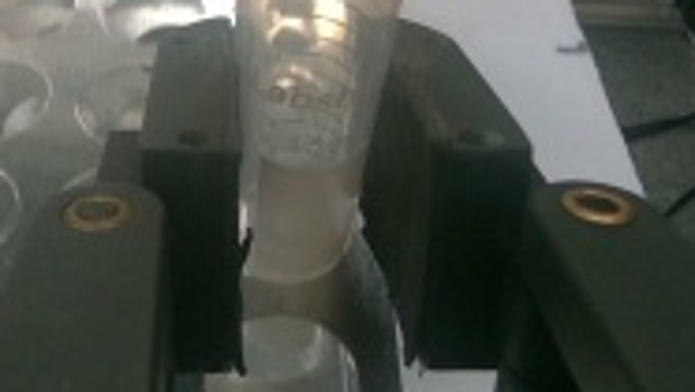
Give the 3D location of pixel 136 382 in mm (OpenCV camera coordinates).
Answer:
(-14, 13, 55)

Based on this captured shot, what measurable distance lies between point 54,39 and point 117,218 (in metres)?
0.078

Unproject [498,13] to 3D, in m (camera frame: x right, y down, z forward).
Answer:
(0.049, -0.061, 0.273)

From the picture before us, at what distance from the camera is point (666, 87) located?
1.311m

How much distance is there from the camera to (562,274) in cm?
7.1

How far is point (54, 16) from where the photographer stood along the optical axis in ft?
0.459

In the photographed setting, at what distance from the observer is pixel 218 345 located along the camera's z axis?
0.082m

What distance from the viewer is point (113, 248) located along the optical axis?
67 mm

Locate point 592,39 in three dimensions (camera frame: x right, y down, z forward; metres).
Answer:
(0.395, -0.260, 1.367)

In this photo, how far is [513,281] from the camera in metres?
0.083

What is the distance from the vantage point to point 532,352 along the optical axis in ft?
0.262

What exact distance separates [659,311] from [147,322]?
38mm

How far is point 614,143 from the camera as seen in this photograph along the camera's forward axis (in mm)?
239

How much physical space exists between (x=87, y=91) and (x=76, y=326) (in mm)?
78

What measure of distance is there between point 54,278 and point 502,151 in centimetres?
4.2

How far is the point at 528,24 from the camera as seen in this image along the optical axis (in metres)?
0.270
